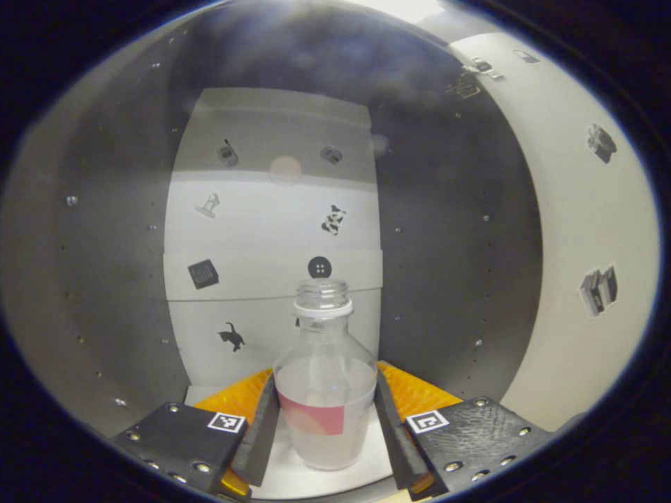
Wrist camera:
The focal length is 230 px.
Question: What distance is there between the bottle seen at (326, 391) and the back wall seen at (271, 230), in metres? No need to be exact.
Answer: about 0.29 m

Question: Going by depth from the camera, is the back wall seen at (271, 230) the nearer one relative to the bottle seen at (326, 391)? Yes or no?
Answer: no

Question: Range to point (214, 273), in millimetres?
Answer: about 296 mm

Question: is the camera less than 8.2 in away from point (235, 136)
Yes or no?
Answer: no

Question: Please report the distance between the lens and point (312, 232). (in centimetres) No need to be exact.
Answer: about 36 cm

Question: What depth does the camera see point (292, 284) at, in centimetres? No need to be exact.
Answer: about 34 cm

